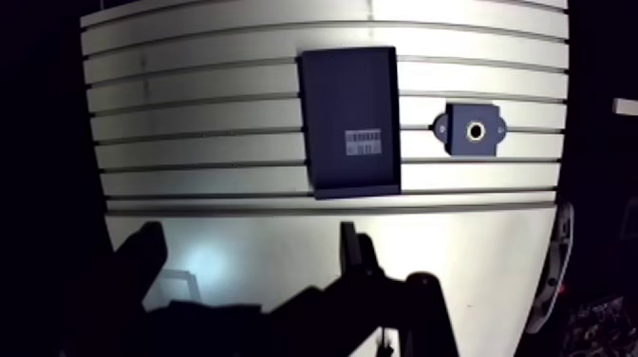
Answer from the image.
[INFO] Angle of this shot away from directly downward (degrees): 16
